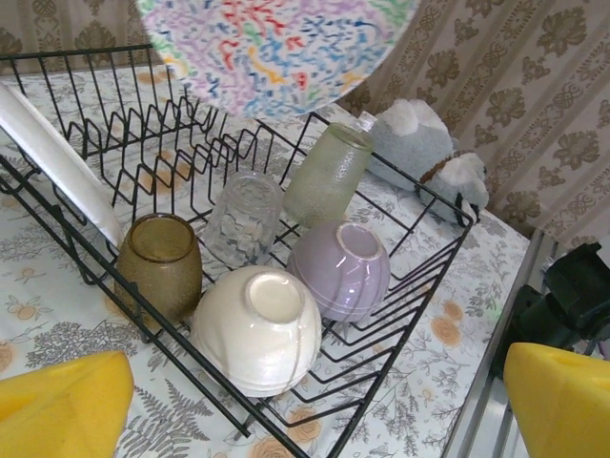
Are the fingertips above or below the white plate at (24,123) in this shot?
below
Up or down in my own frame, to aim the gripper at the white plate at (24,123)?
up
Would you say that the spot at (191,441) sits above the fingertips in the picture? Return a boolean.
false
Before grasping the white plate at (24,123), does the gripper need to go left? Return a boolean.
true
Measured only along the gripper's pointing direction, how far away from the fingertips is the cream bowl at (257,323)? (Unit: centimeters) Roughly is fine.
15 cm
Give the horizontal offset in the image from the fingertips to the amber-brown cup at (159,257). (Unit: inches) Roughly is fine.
left by 4 in
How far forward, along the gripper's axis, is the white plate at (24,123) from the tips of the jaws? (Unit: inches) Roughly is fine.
6 in
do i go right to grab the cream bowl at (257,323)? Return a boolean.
false
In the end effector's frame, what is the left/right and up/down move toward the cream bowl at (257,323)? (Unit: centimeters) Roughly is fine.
left by 4 cm, down by 11 cm
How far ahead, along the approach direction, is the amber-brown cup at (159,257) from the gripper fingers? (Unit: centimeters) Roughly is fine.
16 cm
